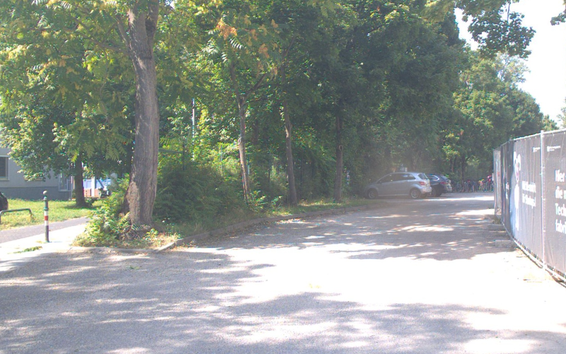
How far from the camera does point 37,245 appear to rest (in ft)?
44.4

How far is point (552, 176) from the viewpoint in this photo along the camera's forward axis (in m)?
8.67

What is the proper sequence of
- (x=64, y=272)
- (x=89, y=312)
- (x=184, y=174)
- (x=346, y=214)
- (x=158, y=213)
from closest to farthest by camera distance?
(x=89, y=312) → (x=64, y=272) → (x=158, y=213) → (x=184, y=174) → (x=346, y=214)

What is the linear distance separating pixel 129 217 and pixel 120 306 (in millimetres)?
5417

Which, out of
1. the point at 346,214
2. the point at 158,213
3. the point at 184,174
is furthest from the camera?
the point at 346,214

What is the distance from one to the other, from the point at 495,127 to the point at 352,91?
40.3 m

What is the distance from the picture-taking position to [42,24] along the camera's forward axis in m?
13.7

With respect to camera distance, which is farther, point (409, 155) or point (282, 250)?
point (409, 155)

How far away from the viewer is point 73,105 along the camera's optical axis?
13.3 metres

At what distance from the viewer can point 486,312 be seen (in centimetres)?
699

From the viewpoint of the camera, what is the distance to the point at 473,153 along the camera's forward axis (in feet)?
203

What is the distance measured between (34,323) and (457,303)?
468cm

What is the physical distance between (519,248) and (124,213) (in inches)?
302

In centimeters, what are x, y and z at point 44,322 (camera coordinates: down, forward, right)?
(145, 692, -247)

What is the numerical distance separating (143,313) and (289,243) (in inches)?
259

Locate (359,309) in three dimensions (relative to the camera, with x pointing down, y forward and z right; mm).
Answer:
(1447, 7331, 875)

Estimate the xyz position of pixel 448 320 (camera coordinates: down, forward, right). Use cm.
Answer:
(143, 665, 173)

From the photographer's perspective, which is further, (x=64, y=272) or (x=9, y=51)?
(x=9, y=51)

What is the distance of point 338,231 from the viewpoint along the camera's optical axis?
16142 mm

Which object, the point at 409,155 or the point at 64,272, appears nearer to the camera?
the point at 64,272

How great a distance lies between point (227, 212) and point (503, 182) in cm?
726

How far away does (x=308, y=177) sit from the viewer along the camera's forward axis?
3215 cm

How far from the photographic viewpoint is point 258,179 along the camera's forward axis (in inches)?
904
